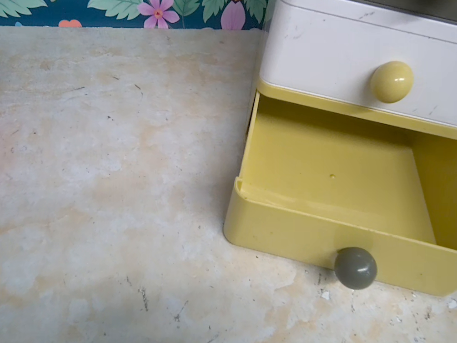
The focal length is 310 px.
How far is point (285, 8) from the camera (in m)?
0.222
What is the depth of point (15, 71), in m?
0.358
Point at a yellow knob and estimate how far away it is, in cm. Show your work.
Location: (393, 77)
Edge pixels: (383, 64), (401, 99)
Size in the image = √((401 - 383)² + (99 - 64)²) = 39 px
Physical size ≈ 2.8 cm
Distance from the camera = focal length × physical size / size in the image = 310 × 2.8 / 39 = 22.3 cm
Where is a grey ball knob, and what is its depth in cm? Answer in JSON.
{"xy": [353, 264], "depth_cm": 21.6}
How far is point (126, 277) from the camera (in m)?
0.230
